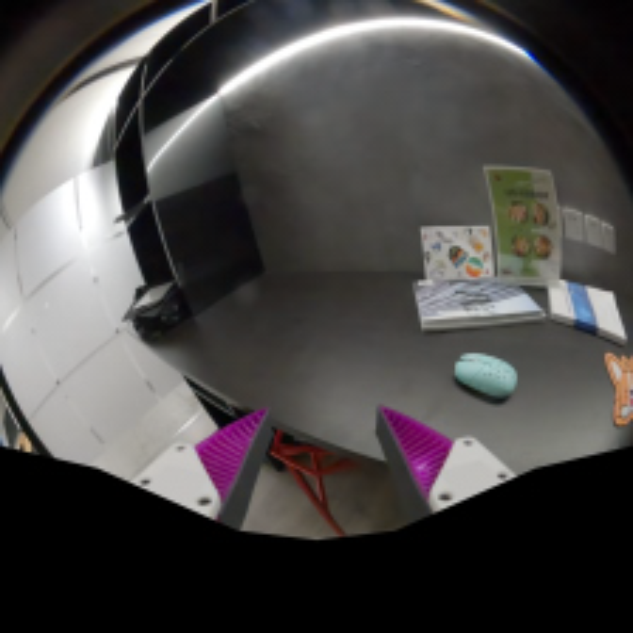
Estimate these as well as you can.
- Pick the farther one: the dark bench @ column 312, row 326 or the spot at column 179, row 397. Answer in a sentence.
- The spot at column 179, row 397, it's more distant.
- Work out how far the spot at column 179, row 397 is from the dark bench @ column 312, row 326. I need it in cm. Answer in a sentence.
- They're about 217.6 centimetres apart.
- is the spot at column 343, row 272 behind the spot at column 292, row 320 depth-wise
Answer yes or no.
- yes
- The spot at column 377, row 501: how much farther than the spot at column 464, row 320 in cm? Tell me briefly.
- Around 49.5 centimetres, I think.
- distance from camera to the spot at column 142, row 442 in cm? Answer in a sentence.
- The camera is 155.4 centimetres from the spot at column 142, row 442.
